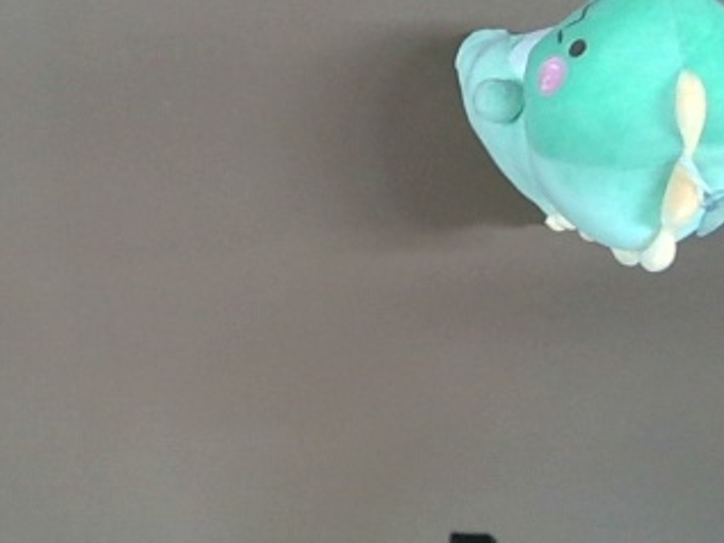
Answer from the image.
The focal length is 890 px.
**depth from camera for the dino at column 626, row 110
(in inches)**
Approximately 15.4 inches.

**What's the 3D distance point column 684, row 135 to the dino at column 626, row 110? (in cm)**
2.5 centimetres

